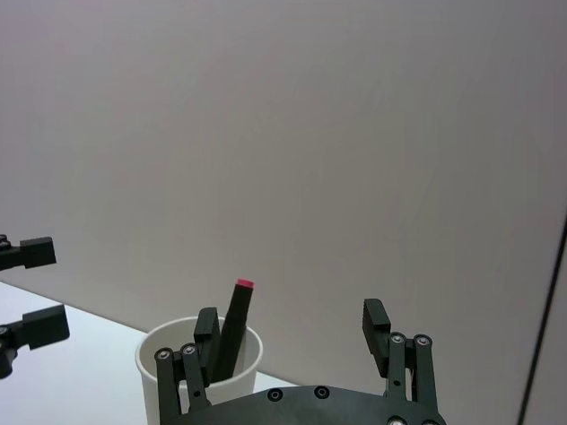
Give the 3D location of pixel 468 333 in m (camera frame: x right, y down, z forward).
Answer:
(0.170, 0.112, 0.322)

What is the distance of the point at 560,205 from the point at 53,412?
473mm

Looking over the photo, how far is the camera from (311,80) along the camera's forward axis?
13.02 inches

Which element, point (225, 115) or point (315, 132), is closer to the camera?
point (315, 132)

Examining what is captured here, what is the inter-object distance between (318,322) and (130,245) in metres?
0.259

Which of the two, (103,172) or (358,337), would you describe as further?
(103,172)

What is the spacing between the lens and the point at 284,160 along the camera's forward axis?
35.7cm

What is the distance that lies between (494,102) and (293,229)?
0.209 metres

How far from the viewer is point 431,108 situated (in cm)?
29.8

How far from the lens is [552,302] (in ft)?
0.957

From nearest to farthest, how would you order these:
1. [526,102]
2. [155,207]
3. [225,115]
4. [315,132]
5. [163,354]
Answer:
[163,354]
[526,102]
[315,132]
[225,115]
[155,207]

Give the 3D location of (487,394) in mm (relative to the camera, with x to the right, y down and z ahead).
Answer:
(190, 170, 326)

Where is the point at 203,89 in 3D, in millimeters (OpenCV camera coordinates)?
(-86, -131, 375)

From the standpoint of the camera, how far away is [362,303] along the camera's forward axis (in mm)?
356

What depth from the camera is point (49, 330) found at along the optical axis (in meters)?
0.184

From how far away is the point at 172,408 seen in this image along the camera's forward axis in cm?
11.9

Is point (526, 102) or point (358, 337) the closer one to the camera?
point (526, 102)

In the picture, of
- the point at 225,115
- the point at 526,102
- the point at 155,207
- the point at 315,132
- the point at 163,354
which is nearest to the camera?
the point at 163,354

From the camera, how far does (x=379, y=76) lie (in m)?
0.308

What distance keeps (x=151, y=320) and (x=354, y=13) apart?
16.84 inches

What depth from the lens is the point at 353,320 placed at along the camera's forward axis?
0.362 metres

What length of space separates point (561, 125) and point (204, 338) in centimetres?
29.6

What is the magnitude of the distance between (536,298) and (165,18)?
447 millimetres
